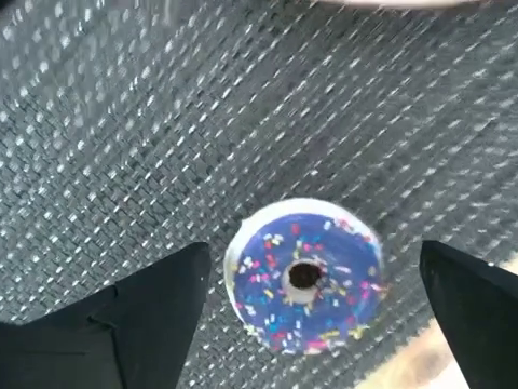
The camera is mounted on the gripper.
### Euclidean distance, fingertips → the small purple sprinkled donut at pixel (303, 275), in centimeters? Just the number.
0.7

